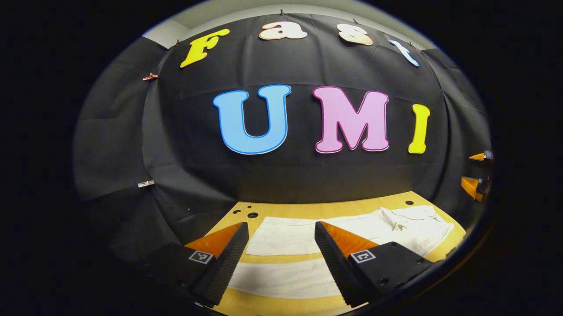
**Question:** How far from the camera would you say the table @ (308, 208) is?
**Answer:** Around 666 millimeters

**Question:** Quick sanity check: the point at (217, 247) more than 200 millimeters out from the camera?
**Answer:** No

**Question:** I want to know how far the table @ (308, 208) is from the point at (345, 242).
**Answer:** Around 616 millimeters

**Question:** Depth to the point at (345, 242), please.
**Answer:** Around 89 millimeters

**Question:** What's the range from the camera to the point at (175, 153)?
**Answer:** Around 597 millimeters

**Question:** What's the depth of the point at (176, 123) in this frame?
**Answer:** Around 555 millimeters

